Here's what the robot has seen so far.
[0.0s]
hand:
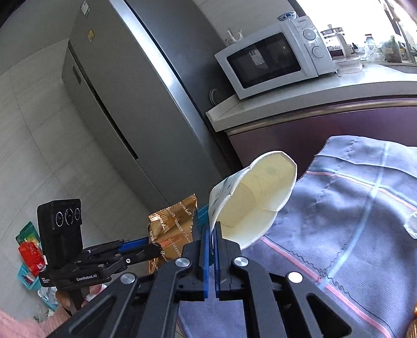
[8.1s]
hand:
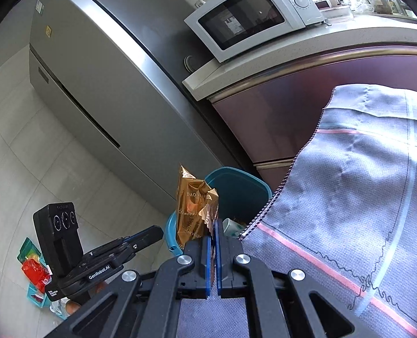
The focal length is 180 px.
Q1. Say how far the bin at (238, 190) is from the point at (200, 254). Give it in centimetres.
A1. around 29.5cm

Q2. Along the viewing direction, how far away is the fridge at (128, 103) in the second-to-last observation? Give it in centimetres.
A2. around 67.6cm

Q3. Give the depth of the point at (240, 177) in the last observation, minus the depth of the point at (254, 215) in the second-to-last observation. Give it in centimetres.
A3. 18.3cm

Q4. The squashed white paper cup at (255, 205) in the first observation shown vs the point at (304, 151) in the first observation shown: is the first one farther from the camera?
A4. nope

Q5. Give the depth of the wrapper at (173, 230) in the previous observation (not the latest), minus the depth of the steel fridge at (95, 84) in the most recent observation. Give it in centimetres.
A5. -32.9cm

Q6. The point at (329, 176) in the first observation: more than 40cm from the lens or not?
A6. nope

